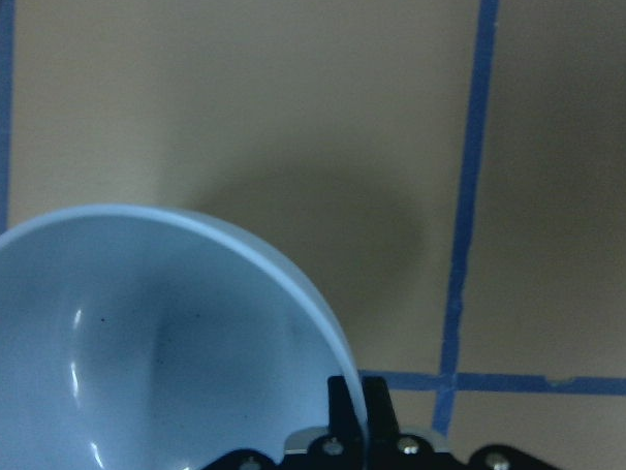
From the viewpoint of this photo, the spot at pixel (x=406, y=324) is 25 cm away.
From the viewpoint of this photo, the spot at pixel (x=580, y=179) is 25 cm away.
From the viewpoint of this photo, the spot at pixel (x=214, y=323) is 19 cm away.
